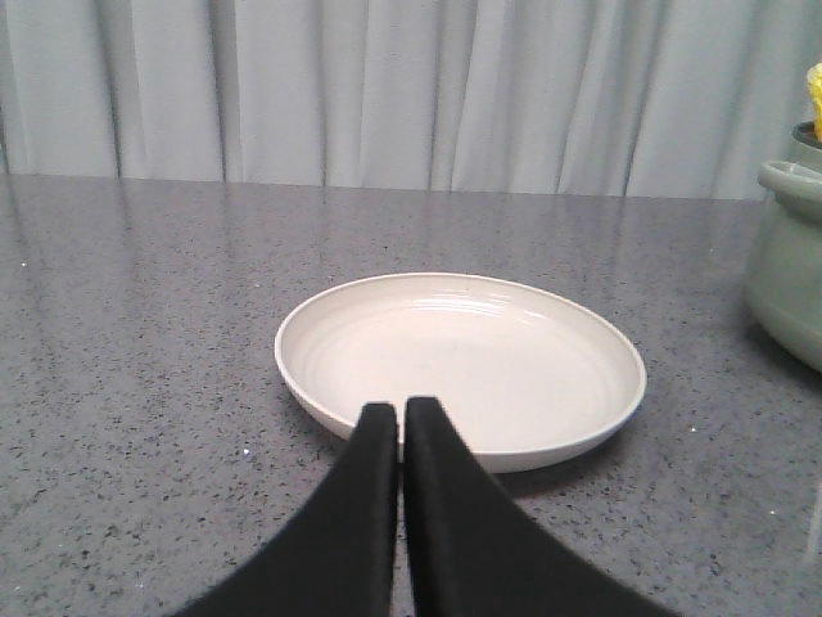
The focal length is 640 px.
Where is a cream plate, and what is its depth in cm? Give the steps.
Position in the image: (532, 375)
Endpoints: (280, 326), (635, 407)
Size in pixels = √((635 - 280)² + (407 - 326)²) = 364 px
Actual size ≈ 19.3 cm
Distance = focal length · actual size / size in pixels = 640 · 19.3 / 364 = 33.9 cm
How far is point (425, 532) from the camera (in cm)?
7.9
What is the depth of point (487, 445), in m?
0.31
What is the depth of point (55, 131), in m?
0.76
